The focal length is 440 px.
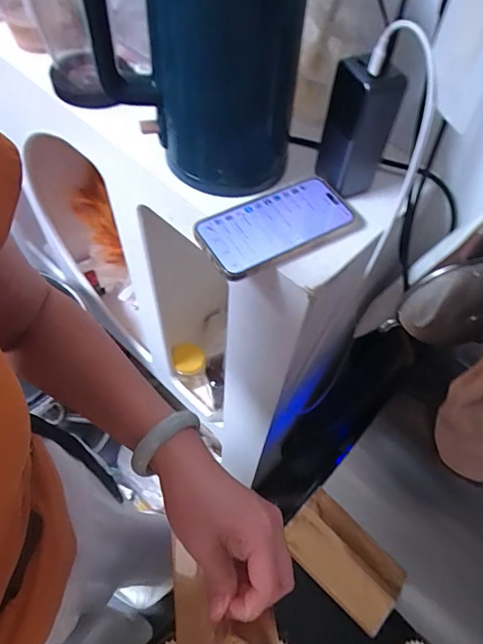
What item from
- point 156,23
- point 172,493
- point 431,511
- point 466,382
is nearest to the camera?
point 172,493

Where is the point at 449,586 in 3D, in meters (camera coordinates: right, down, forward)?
(0.394, 0.501, 0.795)

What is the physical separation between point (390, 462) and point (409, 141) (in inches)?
25.05

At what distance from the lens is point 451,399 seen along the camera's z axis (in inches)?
22.94

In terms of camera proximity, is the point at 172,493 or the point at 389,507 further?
the point at 389,507

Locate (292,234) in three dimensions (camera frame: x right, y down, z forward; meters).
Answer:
(0.053, -0.089, 0.454)

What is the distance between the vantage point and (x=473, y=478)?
1.844 feet

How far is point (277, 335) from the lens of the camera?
20.64 inches

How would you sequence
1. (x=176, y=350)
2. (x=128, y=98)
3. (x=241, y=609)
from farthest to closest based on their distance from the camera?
(x=176, y=350)
(x=128, y=98)
(x=241, y=609)

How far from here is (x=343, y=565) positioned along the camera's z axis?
48.1 cm

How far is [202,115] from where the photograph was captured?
0.471 metres

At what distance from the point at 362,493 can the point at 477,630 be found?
30.1cm

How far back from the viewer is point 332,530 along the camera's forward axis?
504mm

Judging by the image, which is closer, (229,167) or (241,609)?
(241,609)

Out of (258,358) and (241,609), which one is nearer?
(241,609)

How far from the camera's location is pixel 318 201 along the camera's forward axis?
0.481m

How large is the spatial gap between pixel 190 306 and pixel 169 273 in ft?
0.309

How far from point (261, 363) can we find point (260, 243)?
0.205 meters

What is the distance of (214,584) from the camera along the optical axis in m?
0.297

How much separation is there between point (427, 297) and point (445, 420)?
0.209 metres

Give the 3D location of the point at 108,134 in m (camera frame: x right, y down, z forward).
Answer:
(-0.153, -0.216, 0.533)

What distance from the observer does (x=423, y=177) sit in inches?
20.46

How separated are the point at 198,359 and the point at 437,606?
685 mm
